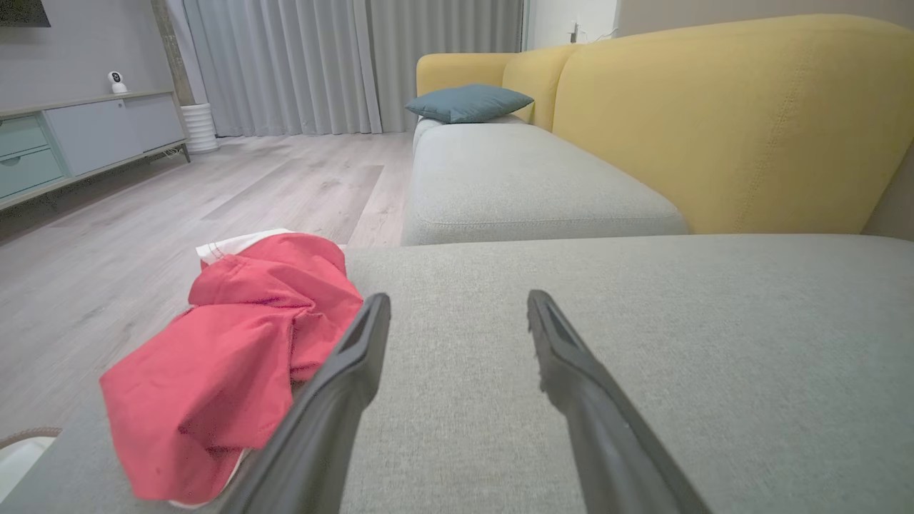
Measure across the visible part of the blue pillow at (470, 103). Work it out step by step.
Actual size ≈ 64.6 cm
Edge pixels: (406, 106), (532, 101)
Size in the image = √((532 − 406)² + (106 − 101)²) = 126 px
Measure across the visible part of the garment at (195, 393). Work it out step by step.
Actual size ≈ 23.3 cm
Edge pixels: (130, 480), (314, 236)
Size in the image = √((314 − 130)² + (480 − 236)²) = 306 px
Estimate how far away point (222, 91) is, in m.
3.301
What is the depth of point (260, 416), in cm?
21.4
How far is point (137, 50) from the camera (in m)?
2.411
